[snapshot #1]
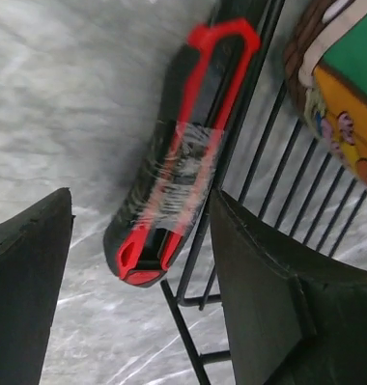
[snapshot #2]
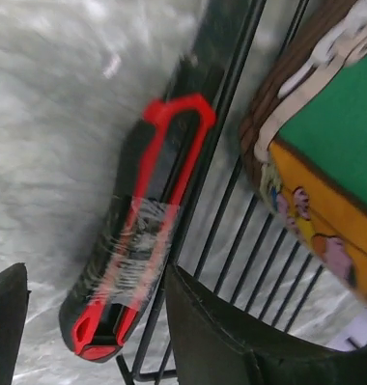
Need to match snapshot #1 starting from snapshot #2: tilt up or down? down
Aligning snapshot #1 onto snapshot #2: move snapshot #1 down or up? down
